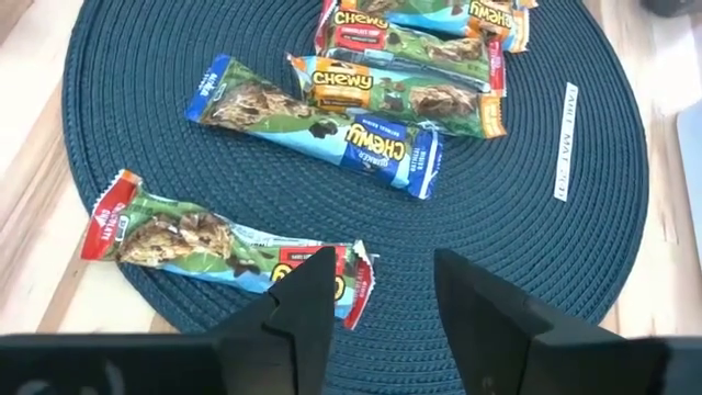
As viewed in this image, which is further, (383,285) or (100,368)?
(383,285)

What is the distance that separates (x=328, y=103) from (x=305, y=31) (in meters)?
0.07

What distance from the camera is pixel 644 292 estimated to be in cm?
22.4

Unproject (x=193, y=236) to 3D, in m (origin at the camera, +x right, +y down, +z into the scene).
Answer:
(-0.073, 0.017, 0.166)

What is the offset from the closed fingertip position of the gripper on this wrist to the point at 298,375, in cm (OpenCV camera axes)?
(-2.0, 1.2, -4.7)

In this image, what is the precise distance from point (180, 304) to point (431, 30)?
217 millimetres

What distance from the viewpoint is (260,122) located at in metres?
0.18

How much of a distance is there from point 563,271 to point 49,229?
0.28m

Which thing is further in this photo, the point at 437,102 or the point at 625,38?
the point at 625,38

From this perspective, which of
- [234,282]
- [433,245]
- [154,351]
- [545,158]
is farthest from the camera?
[545,158]

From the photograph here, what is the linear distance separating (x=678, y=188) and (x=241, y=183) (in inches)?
12.00

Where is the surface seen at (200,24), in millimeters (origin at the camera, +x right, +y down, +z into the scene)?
(-91, -107, 214)

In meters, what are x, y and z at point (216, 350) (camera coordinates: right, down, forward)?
(-0.013, 0.015, 0.035)

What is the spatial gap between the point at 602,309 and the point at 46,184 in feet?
1.02

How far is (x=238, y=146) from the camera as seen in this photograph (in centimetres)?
19.6

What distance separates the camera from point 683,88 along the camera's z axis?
29.3 centimetres

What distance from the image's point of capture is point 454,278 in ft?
0.29

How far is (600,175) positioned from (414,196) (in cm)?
14.0

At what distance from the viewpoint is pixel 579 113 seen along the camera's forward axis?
25.7cm

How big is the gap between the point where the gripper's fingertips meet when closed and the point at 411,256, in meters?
0.09

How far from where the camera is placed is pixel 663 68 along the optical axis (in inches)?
11.63

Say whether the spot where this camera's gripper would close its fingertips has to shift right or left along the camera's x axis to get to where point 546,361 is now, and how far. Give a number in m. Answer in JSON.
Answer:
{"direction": "right", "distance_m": 0.020}

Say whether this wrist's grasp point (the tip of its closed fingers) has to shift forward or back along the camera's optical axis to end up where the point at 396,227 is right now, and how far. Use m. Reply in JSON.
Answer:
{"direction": "forward", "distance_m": 0.092}

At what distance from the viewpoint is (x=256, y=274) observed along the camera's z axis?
167 mm

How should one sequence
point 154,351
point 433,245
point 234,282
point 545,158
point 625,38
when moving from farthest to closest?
point 625,38, point 545,158, point 433,245, point 234,282, point 154,351

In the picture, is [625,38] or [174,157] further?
[625,38]

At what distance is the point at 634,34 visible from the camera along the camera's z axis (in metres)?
0.30
